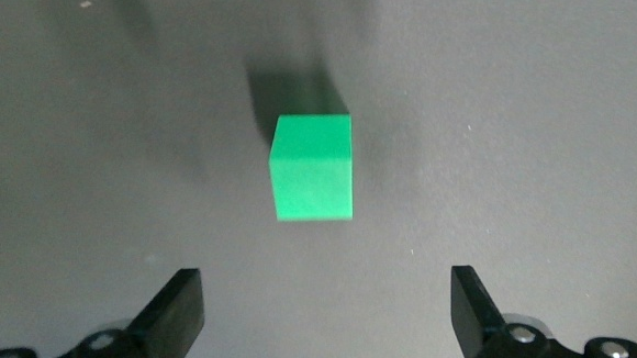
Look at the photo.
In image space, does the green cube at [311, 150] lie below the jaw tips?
No.
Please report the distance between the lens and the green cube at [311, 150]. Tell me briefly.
Its depth is about 18.2 centimeters.
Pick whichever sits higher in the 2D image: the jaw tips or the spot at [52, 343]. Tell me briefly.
In the 2D image, the jaw tips appear higher than the spot at [52, 343].
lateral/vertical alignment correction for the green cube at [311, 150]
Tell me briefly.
Shift it 0.8 centimeters left and 5.3 centimeters up.
